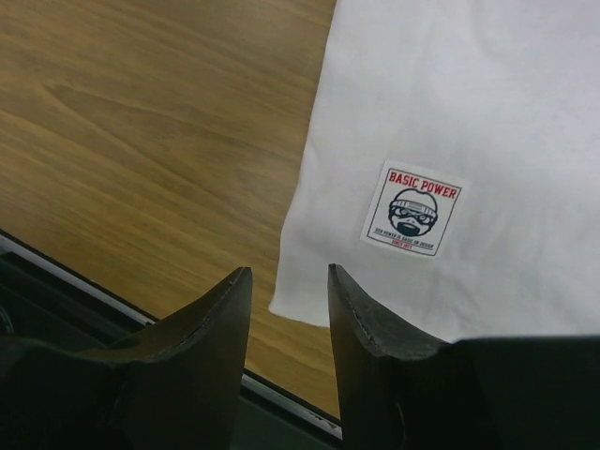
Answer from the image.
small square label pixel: (412, 211)
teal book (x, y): Not in this picture.
